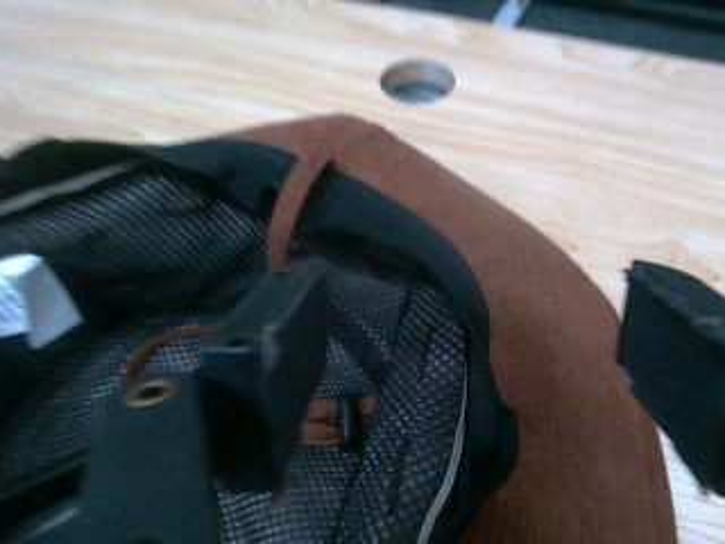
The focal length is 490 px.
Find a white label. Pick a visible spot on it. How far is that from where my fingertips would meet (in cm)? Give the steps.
Where the fingertips would meet: at (464, 300), depth ≈ 11.2 cm
White label: at (1, 298), depth ≈ 14.7 cm
Ahead = object depth - fingertip depth = 14.7 - 11.2 = 3.5 cm
Right of the fingertips ≈ -13.6 cm
Down from the fingertips ≈ 0.1 cm
Total distance = √(ahead² + right² + down²) = √(3.5² + (-13.6)² + 0.1²) = 14.0 cm
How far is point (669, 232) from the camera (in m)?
0.248
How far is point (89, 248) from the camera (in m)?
0.169
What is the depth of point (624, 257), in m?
0.240
